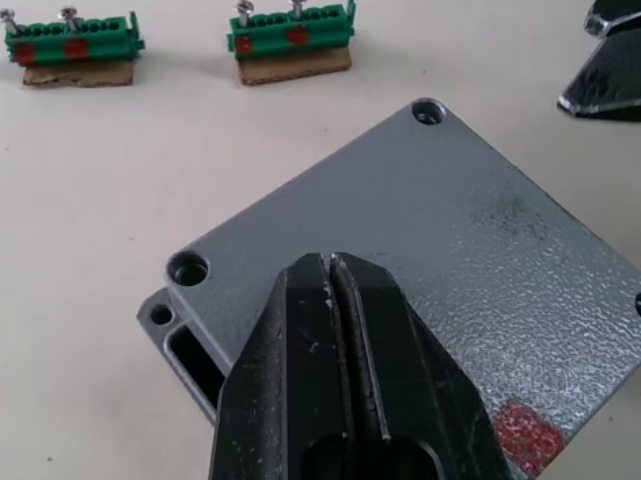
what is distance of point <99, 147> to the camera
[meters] Estimated at 0.184 meters.
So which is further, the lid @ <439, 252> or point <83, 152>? Point <83, 152> is further away.
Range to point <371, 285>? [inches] It's 3.4 inches away.
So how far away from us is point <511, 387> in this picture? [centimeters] 10.0 centimeters.
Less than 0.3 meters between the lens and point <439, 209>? yes
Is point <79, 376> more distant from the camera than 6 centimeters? yes
